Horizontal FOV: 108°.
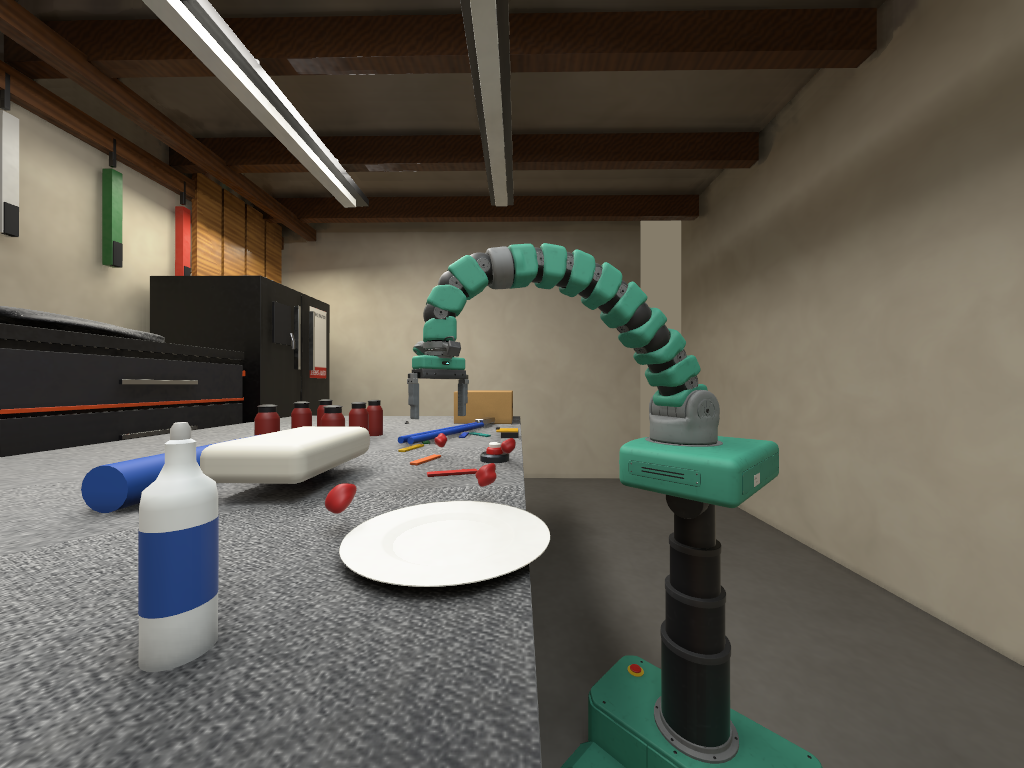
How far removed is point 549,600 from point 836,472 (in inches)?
77.98

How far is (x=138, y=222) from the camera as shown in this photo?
9.402 ft

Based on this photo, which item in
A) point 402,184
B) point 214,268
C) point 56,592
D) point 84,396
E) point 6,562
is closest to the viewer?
point 56,592

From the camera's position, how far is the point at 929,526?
1817 millimetres

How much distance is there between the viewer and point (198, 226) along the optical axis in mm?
3287

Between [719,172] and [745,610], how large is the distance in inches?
150.09

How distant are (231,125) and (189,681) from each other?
4.09 metres

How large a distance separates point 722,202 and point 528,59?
2.52 m

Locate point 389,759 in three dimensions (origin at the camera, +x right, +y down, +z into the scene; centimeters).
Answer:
(-8.8, 26.9, 26.7)

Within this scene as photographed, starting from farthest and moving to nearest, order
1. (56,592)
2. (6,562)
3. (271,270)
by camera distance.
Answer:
1. (271,270)
2. (6,562)
3. (56,592)

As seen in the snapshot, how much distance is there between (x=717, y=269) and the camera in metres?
3.75

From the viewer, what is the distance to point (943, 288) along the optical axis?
5.768 ft

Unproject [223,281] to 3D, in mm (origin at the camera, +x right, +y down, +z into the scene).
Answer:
(-2202, -782, 2842)

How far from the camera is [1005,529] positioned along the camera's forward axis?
60.38 inches

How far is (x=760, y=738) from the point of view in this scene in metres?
0.93

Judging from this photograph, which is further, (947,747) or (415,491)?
(947,747)

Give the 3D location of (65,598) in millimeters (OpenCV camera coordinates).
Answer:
(-561, 269, 468)

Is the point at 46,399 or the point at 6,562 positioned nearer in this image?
the point at 6,562

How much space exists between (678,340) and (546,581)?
1.73 m

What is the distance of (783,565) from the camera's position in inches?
90.79

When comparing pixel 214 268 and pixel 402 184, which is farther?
pixel 402 184

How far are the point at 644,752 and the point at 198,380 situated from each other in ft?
9.42

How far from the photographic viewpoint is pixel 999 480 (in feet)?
5.09
